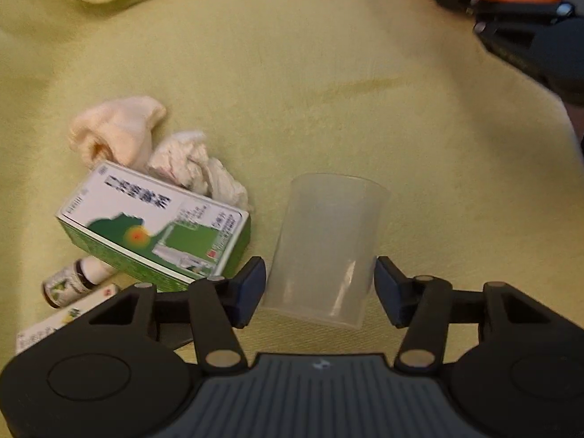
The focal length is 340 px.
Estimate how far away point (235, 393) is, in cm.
5.2
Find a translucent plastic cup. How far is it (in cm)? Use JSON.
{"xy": [326, 247], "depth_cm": 14.0}
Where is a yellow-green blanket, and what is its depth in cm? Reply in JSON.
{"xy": [330, 56], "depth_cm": 27.4}
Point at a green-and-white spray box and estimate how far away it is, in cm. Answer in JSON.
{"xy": [157, 230], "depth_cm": 16.0}
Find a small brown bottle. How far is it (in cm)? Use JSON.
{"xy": [72, 283], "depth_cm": 18.1}
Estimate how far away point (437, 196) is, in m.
0.218
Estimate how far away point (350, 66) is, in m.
0.269
